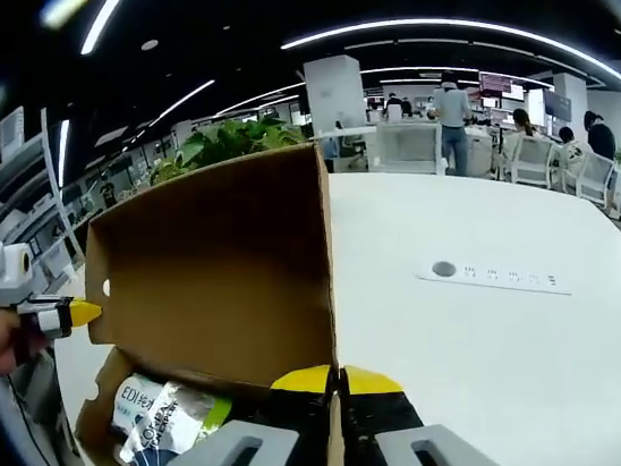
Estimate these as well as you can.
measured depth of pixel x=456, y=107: 190.8cm.
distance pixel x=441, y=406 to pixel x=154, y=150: 656.7cm.
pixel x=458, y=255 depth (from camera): 37.0cm.
